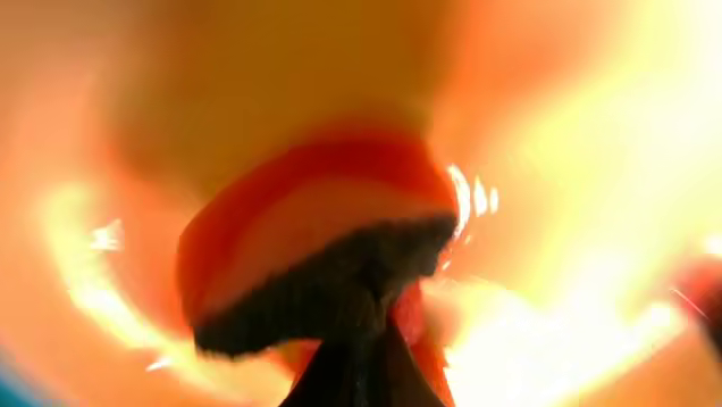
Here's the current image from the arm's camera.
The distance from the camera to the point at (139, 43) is 7cm.
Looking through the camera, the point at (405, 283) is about 9cm away.
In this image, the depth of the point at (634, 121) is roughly 7cm.
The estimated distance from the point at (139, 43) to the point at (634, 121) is 9cm.
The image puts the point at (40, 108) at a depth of 7cm.
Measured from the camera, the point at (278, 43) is 6cm away.
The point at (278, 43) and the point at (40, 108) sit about 5cm from each other.
